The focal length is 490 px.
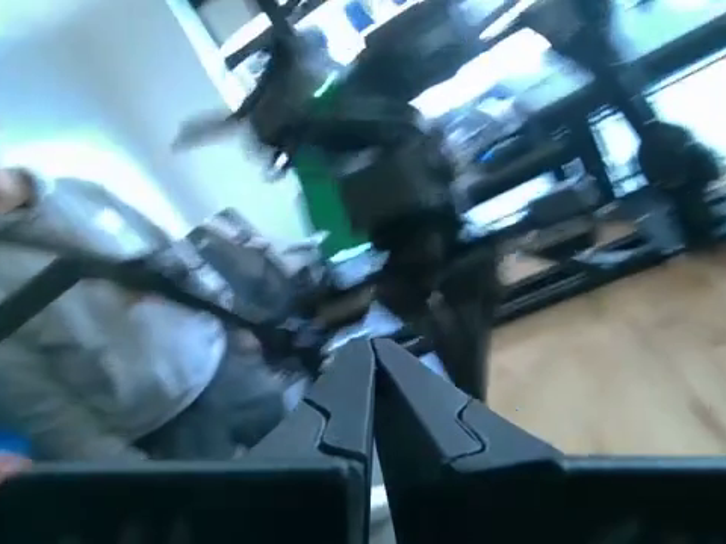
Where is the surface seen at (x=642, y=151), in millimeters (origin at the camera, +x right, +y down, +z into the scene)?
(348, -151, 638)

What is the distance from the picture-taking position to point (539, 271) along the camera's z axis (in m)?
0.819

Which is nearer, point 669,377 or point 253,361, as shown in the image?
point 669,377

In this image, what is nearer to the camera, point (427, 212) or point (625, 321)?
point (427, 212)

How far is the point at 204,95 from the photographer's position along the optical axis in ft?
9.604

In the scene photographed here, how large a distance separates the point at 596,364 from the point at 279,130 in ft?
1.663

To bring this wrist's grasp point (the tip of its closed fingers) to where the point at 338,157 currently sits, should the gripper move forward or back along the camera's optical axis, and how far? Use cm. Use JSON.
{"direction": "forward", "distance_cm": 18.6}

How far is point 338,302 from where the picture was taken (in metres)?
0.306

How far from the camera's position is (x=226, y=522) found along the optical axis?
0.035 meters

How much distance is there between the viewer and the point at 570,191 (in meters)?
0.272

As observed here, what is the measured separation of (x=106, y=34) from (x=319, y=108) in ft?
10.092

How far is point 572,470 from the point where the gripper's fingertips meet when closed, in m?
0.075

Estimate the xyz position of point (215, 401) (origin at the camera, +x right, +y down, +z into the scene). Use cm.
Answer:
(-32.8, 28.6, 106.5)

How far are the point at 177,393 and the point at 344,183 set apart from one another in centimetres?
81.4

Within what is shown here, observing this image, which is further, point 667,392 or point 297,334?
point 297,334

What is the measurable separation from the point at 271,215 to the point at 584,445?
2807 mm

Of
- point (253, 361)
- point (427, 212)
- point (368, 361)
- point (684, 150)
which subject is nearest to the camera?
point (368, 361)

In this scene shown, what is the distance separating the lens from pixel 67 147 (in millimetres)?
2687

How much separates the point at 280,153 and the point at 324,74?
53 mm

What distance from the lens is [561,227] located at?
10.87 inches

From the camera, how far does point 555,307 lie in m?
0.741

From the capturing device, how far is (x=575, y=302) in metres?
0.730

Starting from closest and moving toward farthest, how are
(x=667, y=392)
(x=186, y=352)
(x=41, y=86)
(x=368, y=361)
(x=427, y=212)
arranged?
(x=368, y=361), (x=427, y=212), (x=667, y=392), (x=186, y=352), (x=41, y=86)

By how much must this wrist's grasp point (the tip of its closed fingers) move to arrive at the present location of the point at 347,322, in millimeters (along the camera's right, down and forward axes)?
(-14, 13, 205)

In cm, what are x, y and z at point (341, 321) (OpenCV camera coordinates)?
(-1.5, 3.1, 31.3)

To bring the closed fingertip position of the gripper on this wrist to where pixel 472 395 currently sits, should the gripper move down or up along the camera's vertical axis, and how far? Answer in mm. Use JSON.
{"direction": "down", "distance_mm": 47}

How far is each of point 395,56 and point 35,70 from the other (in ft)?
9.935
